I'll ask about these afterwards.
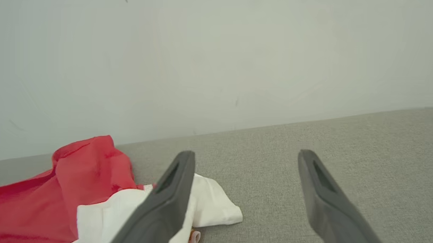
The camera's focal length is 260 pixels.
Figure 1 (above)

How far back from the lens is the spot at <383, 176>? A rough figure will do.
About 263 mm.
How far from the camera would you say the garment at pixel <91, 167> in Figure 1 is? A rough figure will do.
About 377 mm.
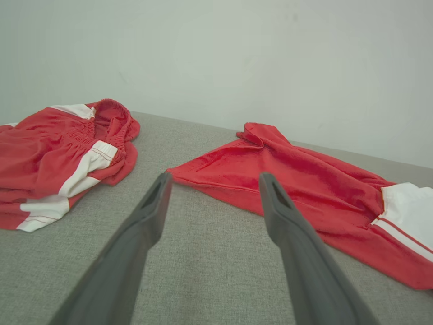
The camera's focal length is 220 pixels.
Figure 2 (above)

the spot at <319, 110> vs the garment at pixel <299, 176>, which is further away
The spot at <319, 110>.
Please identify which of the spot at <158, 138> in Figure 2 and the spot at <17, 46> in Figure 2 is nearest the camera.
The spot at <158, 138> in Figure 2.
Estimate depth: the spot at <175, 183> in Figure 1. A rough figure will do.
About 88 mm.
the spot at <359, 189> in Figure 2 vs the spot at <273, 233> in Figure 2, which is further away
The spot at <359, 189> in Figure 2.
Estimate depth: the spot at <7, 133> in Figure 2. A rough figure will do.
About 258 mm.
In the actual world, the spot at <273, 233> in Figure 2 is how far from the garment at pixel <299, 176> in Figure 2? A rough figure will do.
About 267 mm.
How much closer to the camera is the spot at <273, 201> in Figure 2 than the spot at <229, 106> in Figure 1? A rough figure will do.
513 mm.
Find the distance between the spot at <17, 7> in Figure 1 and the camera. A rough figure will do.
About 570 mm.
